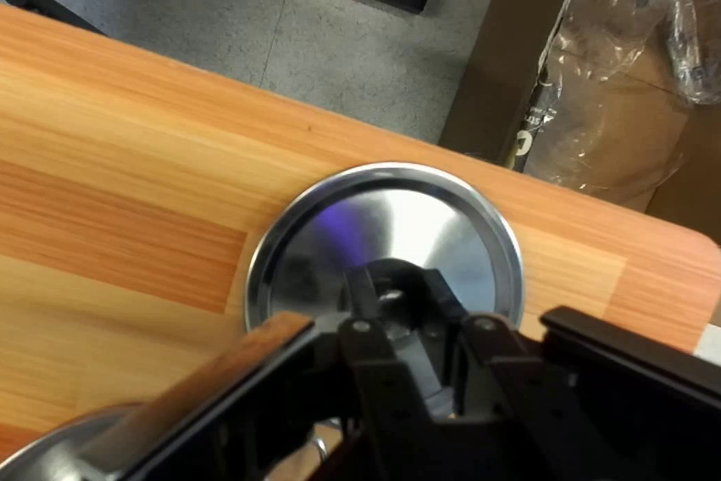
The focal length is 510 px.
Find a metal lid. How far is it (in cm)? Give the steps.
Position in the image: (387, 221)
Endpoints: (258, 245), (517, 243)
Apparent size = √((517 - 258)² + (245 - 243)²) = 259 px
Physical size ≈ 8.9 cm
Depth = focal length × physical size / apparent size = 510 × 8.9 / 259 = 17.5 cm
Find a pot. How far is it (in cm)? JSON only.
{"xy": [43, 460], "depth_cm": 16.9}
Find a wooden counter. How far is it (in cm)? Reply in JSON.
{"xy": [30, 172], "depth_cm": 16.5}
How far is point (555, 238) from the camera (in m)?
0.180
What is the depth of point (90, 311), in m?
0.175
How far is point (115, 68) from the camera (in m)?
0.160
